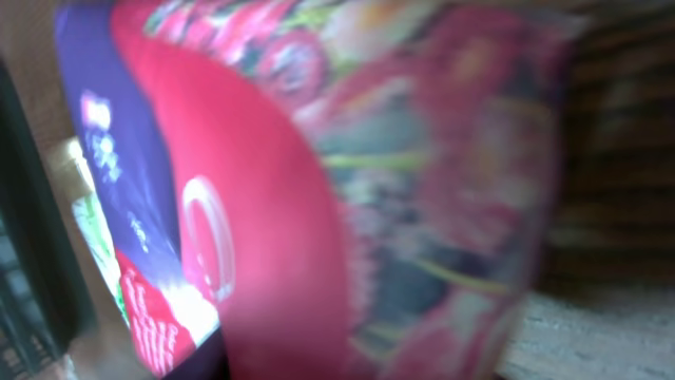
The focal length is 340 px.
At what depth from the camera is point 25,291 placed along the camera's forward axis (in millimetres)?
348

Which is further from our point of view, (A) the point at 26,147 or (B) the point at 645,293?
(A) the point at 26,147

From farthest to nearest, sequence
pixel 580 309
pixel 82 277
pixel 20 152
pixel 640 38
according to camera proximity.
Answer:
pixel 82 277 → pixel 20 152 → pixel 580 309 → pixel 640 38

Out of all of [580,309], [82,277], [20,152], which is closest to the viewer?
[580,309]

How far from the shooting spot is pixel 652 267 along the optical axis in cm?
7.6

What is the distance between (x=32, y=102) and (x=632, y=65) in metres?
0.421

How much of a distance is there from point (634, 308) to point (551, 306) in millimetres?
17

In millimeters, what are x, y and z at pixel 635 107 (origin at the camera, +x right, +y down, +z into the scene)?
(62, -17, 70)

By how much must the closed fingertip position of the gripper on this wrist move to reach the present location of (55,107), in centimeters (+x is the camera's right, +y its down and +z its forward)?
(-22.9, -10.2, 18.4)

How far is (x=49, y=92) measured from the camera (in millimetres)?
277

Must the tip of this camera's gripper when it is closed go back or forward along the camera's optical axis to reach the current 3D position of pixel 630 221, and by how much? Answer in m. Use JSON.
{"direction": "back", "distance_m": 0.019}

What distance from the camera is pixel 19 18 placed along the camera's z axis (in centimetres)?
26.8

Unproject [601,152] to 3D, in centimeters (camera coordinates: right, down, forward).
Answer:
(6.0, -0.8, 7.6)

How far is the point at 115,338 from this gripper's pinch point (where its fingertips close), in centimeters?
39.1

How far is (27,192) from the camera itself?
350 mm

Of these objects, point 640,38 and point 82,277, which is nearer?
point 640,38

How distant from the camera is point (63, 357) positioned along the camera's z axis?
39.5 centimetres

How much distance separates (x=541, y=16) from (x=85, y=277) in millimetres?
468

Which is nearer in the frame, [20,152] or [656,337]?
[656,337]

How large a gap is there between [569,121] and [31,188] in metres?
0.462

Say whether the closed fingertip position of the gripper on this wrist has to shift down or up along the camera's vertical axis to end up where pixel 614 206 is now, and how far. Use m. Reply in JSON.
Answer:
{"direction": "up", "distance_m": 0.031}

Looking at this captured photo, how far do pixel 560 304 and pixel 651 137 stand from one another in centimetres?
4.6

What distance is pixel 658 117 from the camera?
0.225 ft

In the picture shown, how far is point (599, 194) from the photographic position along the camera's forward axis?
7.8cm

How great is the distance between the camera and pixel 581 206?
0.081 meters

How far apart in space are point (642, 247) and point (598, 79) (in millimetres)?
39

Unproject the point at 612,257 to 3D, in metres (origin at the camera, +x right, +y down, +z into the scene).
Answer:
(0.066, 0.016, 0.080)
